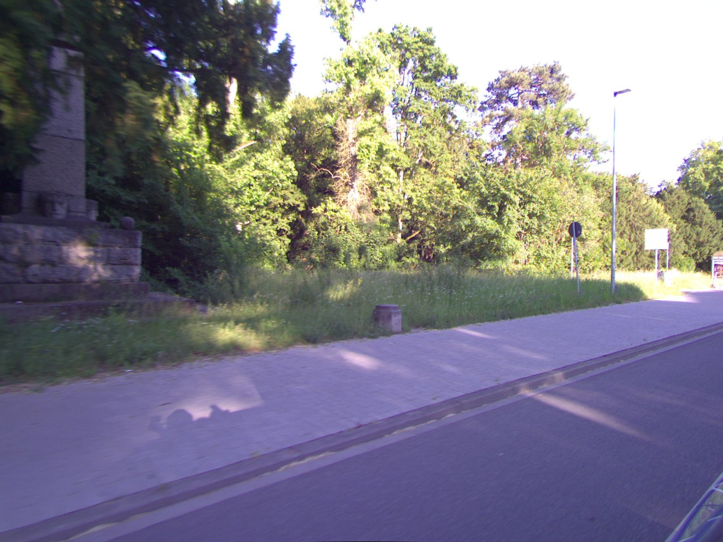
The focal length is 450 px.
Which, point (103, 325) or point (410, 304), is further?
point (410, 304)

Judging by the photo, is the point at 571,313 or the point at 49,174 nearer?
the point at 49,174

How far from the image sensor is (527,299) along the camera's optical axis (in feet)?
43.4

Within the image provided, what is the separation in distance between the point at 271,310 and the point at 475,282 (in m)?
7.55

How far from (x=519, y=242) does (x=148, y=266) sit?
24.1 metres

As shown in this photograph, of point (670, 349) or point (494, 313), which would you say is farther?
point (494, 313)

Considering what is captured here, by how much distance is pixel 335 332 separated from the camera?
807 centimetres

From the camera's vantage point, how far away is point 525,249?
31.0 m

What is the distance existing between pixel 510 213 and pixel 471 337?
25.7 metres

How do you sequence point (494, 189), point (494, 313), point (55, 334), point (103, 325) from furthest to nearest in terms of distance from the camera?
1. point (494, 189)
2. point (494, 313)
3. point (103, 325)
4. point (55, 334)

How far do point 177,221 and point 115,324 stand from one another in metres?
6.78

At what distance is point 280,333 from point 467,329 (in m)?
4.30

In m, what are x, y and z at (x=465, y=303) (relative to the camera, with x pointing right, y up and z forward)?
(2.63, -0.79, 11.26)

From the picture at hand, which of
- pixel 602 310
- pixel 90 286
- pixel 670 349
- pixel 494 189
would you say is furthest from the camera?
pixel 494 189

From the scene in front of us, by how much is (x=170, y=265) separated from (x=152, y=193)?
7.07 ft

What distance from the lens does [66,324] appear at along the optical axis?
7.48 metres

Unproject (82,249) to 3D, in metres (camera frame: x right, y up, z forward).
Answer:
(-5.76, 0.43, 9.33)

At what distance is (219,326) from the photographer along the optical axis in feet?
26.0

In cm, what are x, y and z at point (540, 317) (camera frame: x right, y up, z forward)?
(481, -121, 1197)

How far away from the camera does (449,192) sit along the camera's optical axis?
3913 centimetres

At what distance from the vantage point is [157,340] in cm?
648

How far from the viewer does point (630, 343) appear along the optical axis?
845 cm

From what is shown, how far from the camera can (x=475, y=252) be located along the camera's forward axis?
3557 cm
